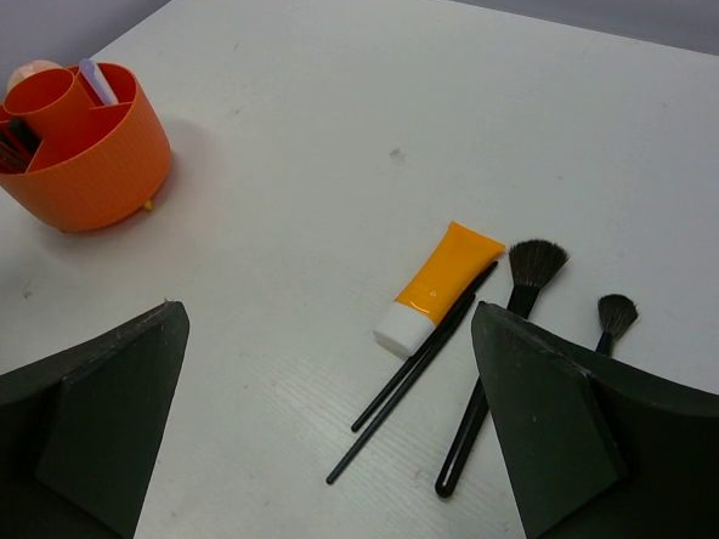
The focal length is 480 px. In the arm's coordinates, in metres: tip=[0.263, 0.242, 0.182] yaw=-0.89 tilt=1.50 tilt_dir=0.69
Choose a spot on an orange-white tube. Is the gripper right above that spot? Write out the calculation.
Orange-white tube: at (464, 253)
Spot straight below the gripper: (378, 456)
Error right in the picture ≈ 0.074 m
Error up in the picture ≈ 0.137 m
Picture right, in the arm's axes = (cos(yaw), sin(yaw)) = (cos(-0.89), sin(-0.89)) = (0.629, -0.777)
Picture up, in the arm's axes = (-sin(yaw), cos(yaw)) = (0.777, 0.629)
Move = error right · picture right + error up · picture up = 0.074 · (0.629, -0.777) + 0.137 · (0.777, 0.629) = (0.153, 0.029) m
Target = tip + move = (0.263, 0.242) + (0.153, 0.029) = (0.416, 0.271) m
Distance to move = √(0.153² + 0.029²) = 0.156 m
Lined up (within 0.02 m)? 0.156 ≥ 0.02, so no
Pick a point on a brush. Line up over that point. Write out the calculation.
Brush: at (537, 260)
Spot straight below the gripper: (378, 456)
Error right in the picture ≈ 0.123 m
Error up in the picture ≈ 0.125 m
Picture right, in the arm's axes = (cos(yaw), sin(yaw)) = (cos(-0.89), sin(-0.89)) = (0.629, -0.777)
Picture up, in the arm's axes = (-sin(yaw), cos(yaw)) = (0.777, 0.629)
Move = error right · picture right + error up · picture up = 0.123 · (0.629, -0.777) + 0.125 · (0.777, 0.629) = (0.174, -0.017) m
Target = tip + move = (0.263, 0.242) + (0.174, -0.017) = (0.437, 0.225) m
Distance to move = √(0.174² + (-0.017)²) = 0.175 m
Lined up before the move (within 0.02 m)? 0.175 ≥ 0.02, so no
